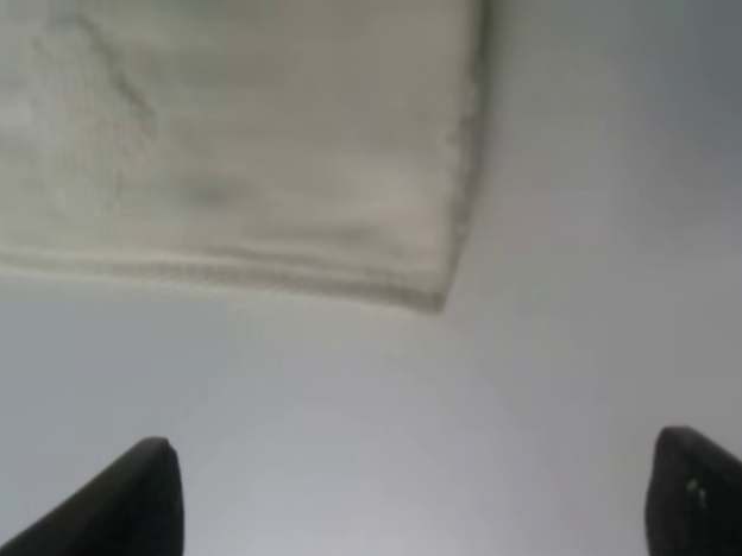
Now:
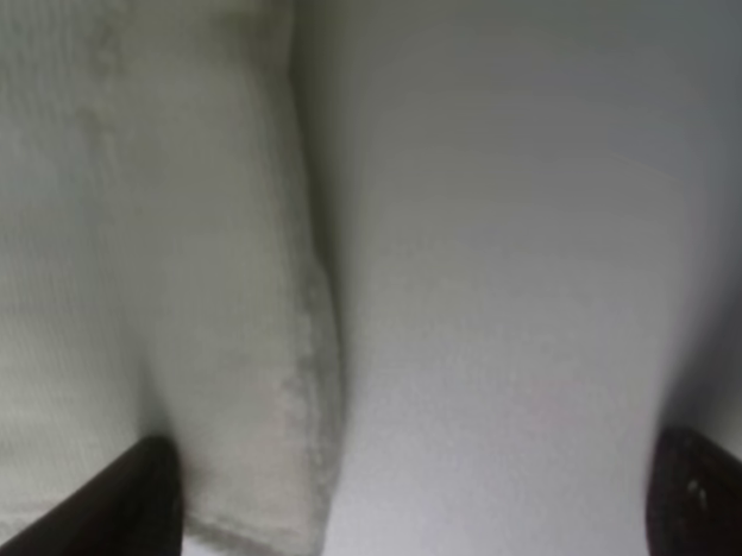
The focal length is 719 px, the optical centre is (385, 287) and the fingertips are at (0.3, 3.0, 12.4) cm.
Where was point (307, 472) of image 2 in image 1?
[452, 220]
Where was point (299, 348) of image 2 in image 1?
[463, 109]
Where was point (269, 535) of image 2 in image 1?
[415, 279]
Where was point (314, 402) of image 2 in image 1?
[467, 155]
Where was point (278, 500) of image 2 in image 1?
[429, 245]
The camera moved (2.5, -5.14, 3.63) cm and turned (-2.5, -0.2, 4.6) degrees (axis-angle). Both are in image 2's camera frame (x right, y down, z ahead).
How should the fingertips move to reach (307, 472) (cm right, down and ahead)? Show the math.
In image 1: (452, 220)
Lens distortion: small
Without the rotation = (452, 220) rotated by (2.5, 0.2, -4.6) degrees = (448, 183)
Disparity in y = 183 - 472 = -289 px
Pixels from centre = 183 - 287 = -104 px
Depth = (focal length × move down - pixels from centre × move ahead) / disparity = (719 × (-5.14) - (-104) × 3.63) / (-289) = (-3695.66 - (-377.52)) / (-289) = -3318.14 / (-289) = 11.5 cm
Right of the camera = (x - centre x) × depth / focal length = (307 - 385) × 11.5 / 719 = -1.2 cm
Down from the camera = (y - centre y) × depth / focal length = (472 - 287) × 11.5 / 719 = 3.0 cm
Offset = (right, down, depth) - fingertips = (-1.2, 3.0, 11.5) - (0.3, 3.0, 12.4) = (-1.5, 0.0, -0.9) cm
Is that point where the fingertips would close? yes
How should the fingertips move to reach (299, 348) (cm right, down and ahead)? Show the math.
In image 1: (463, 109)
Lens distortion: small
Without the rotation = (463, 109) rotated by (2.5, 0.2, -4.6) degrees = (451, 69)
Disparity in y = 69 - 348 = -279 px
Pixels from centre = 69 - 287 = -218 px
Depth = (focal length × move down - pixels from centre × move ahead) / disparity = (719 × (-5.14) - (-218) × 3.63) / (-279) = (-3695.66 - (-791.34)) / (-279) = -2904.32 / (-279) = 10.4 cm
Right of the camera = (x - centre x) × depth / focal length = (299 - 385) × 10.4 / 719 = -1.2 cm
Down from the camera = (y - centre y) × depth / focal length = (348 - 287) × 10.4 / 719 = 0.9 cm
Offset = (right, down, depth) - fingertips = (-1.2, 0.9, 10.4) - (0.3, 3.0, 12.4) = (-1.5, -2.1, -2.0) cm
Is that point where the fingertips would close? no
